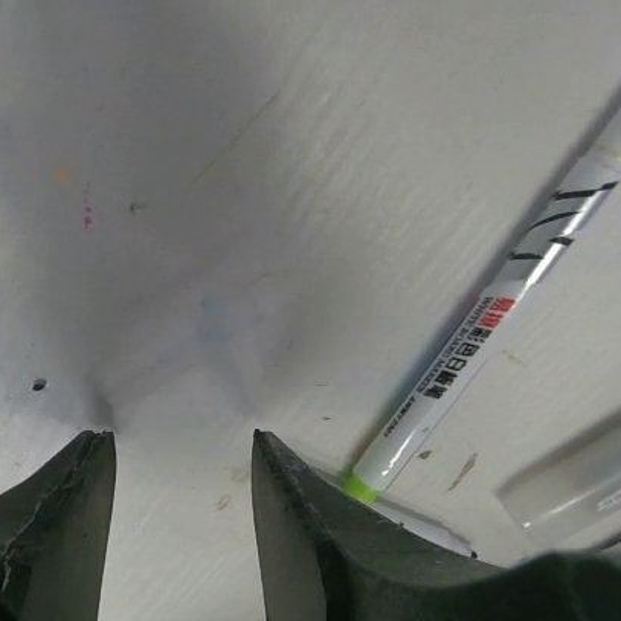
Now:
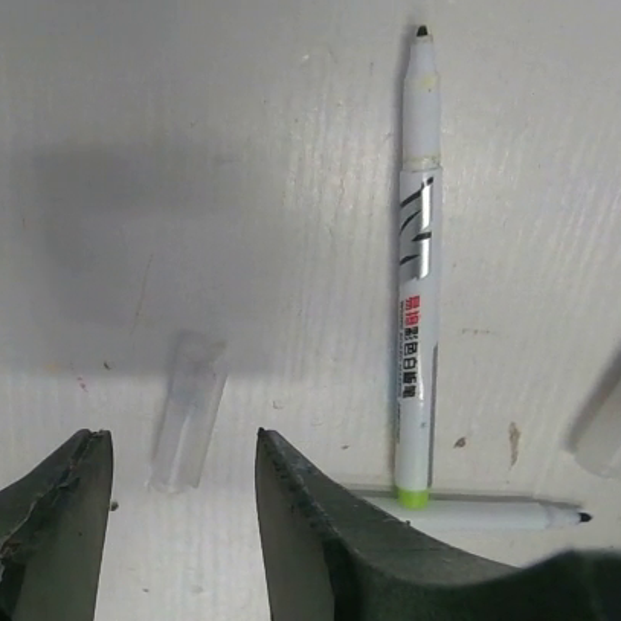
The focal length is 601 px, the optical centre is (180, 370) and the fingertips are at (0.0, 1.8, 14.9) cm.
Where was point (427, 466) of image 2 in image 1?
[400, 468]
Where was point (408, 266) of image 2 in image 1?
[522, 264]
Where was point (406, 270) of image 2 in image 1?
[516, 268]
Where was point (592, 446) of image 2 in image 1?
[525, 500]
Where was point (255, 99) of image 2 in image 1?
out of view
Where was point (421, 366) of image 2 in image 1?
[464, 372]
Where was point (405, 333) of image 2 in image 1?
[471, 331]
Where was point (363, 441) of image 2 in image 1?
[345, 420]
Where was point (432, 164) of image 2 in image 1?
out of view
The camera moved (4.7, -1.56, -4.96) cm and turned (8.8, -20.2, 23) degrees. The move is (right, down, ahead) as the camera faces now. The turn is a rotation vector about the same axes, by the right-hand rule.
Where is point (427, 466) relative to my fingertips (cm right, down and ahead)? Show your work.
Same point in image 1: (400, 468)
Lens distortion: small
With the camera's turn undone = (400, 468) rotated by (-8.8, 20.2, -23) degrees = (747, 429)
Shift in x = 747 - 427 = 320 px
Pixels from centre = 747 - 180 = 567 px
Depth = (focal length * move right - pixels from centre * move ahead) / shift = (601 * 4.7 - 567 * (-4.96)) / 320 = (2824.7 - (-2812.32)) / 320 = 5637.02 / 320 = 17.6 cm
Right of the camera = (x - centre x) * depth / focal length = (427 - 180) * 17.6 / 601 = 7.2 cm
Down from the camera = (y - centre y) * depth / focal length = (466 - 370) * 17.6 / 601 = 2.8 cm
Offset = (right, down, depth) - fingertips = (7.2, 2.8, 17.6) - (0.0, 1.8, 14.9) = (7.2, 1.0, 2.7) cm
If I closed now, would that point be between the fingertips? no
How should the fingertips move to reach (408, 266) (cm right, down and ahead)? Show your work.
Same point in image 1: (522, 264)
Lens distortion: small
With the camera's turn undone = (522, 264) rotated by (-8.8, 20.2, -23) degrees = (781, 131)
Shift in x = 781 - 408 = 373 px
Pixels from centre = 781 - 180 = 601 px
Depth = (focal length * move right - pixels from centre * move ahead) / shift = (601 * 4.7 - 601 * (-4.96)) / 373 = (2824.7 - (-2980.96)) / 373 = 5805.66 / 373 = 15.6 cm
Right of the camera = (x - centre x) * depth / focal length = (408 - 180) * 15.6 / 601 = 5.9 cm
Down from the camera = (y - centre y) * depth / focal length = (266 - 370) * 15.6 / 601 = -2.7 cm
Offset = (right, down, depth) - fingertips = (5.9, -2.7, 15.6) - (0.0, 1.8, 14.9) = (5.9, -4.5, 0.7) cm
If I closed now, would that point be between the fingertips? no
